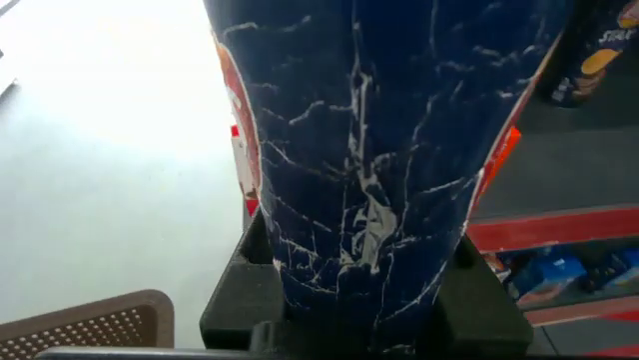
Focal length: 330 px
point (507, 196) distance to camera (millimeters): 448
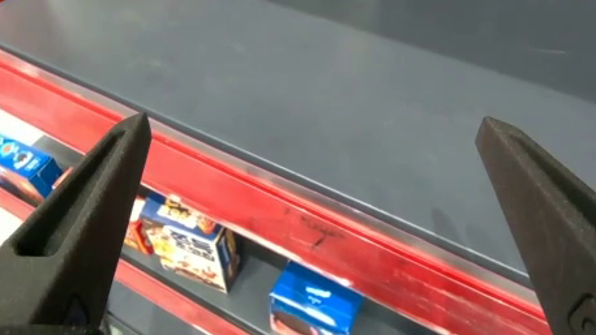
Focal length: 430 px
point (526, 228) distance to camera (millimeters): 102
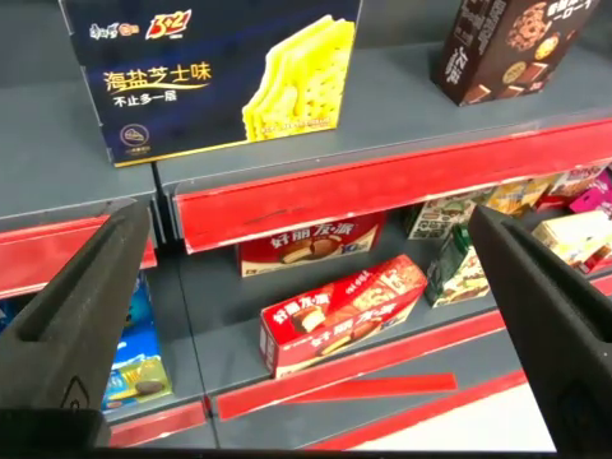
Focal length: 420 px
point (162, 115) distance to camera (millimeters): 264
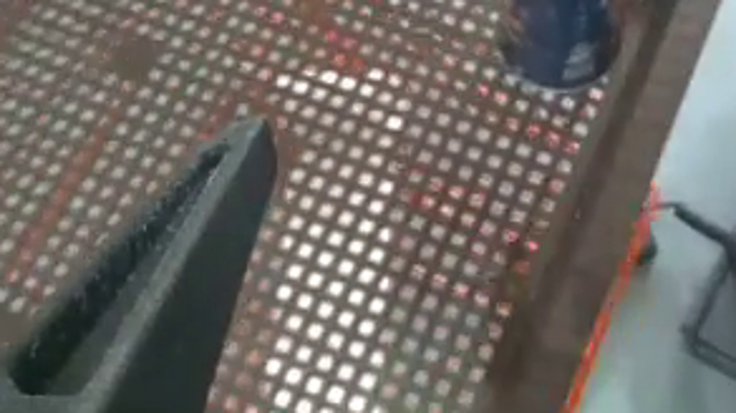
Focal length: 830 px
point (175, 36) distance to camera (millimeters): 470
